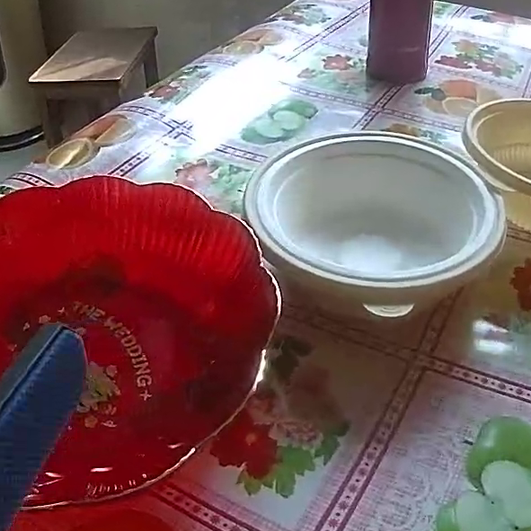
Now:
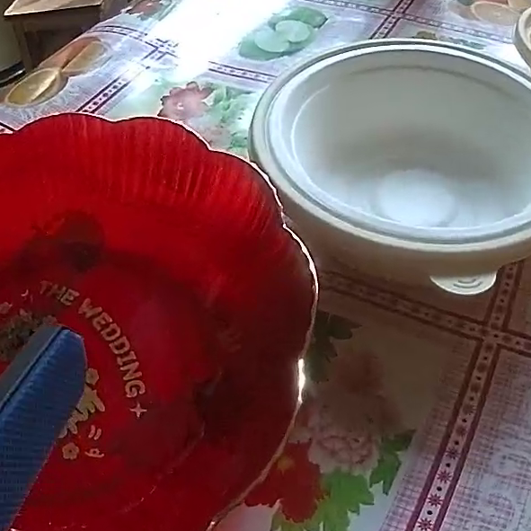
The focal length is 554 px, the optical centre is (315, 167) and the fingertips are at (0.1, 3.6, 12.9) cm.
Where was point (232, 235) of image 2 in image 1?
[222, 274]
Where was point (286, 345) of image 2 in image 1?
[255, 345]
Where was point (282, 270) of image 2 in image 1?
[257, 300]
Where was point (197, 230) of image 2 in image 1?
[196, 269]
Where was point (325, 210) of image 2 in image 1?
[294, 257]
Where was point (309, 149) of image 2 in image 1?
[288, 215]
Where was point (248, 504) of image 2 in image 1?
[221, 464]
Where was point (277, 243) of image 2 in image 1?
[255, 280]
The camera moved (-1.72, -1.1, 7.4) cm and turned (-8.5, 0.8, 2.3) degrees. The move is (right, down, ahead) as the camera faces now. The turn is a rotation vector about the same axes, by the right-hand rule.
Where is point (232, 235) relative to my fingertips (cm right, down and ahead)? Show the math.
Match in image 1: (222, 274)
Lens distortion: too large to triangulate
Depth ≈ 20.8 cm
Right of the camera = (x - centre x) * depth / focal length = (232 - 315) * 20.8 / 554 = -3.1 cm
Down from the camera = (y - centre y) * depth / focal length = (235 - 167) * 20.8 / 554 = 2.6 cm
Offset = (right, down, depth) - fingertips = (-3.1, 2.6, 20.8) - (0.1, 3.6, 12.9) = (-3.2, -1.0, 7.9) cm
Between the fingers? no
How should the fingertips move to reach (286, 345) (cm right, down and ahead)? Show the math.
Match in image 1: (255, 345)
Lens distortion: small
With the camera's turn undone = (255, 345) rotated by (8.5, -0.8, -2.3) degrees = (255, 260)
Disparity in y = 260 - 345 = -85 px
Pixels from centre = 260 - 167 = 93 px
Depth = (focal length * move down - pixels from centre * move ahead) / disparity = (554 * (-1.1) - 93 * 7.4) / (-85) = (-609.4 - 688.2) / (-85) = -1297.6 / (-85) = 15.3 cm
Right of the camera ≈ -0.8 cm
Down from the camera ≈ 5.1 cm
Offset = (right, down, depth) - fingertips = (-0.8, 5.1, 15.3) - (0.1, 3.6, 12.9) = (-0.9, 1.5, 2.4) cm
Between the fingers? no
